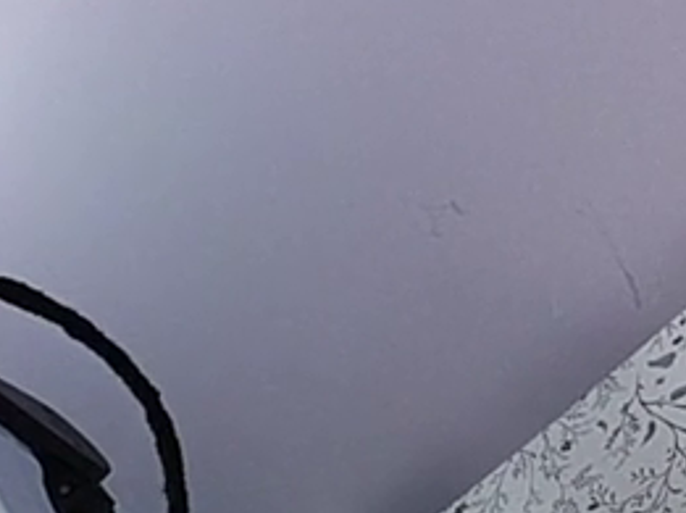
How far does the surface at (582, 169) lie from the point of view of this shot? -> ~82.4 centimeters.
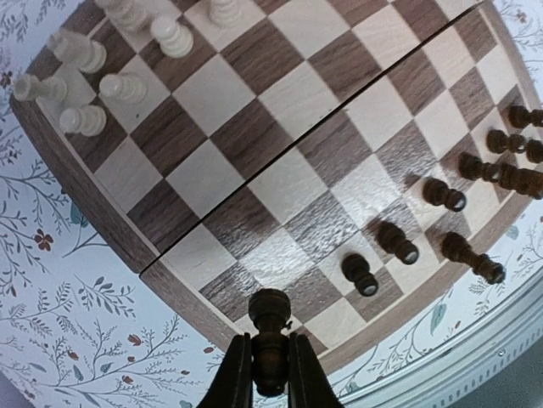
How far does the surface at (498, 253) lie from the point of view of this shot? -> ~19.3 centimeters.
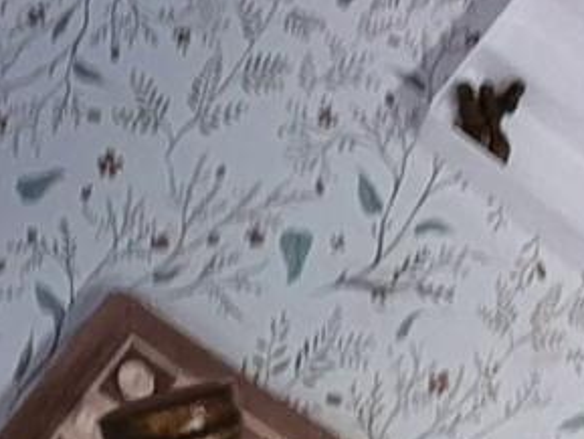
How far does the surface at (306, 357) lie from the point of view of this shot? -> ~38.3 centimeters.
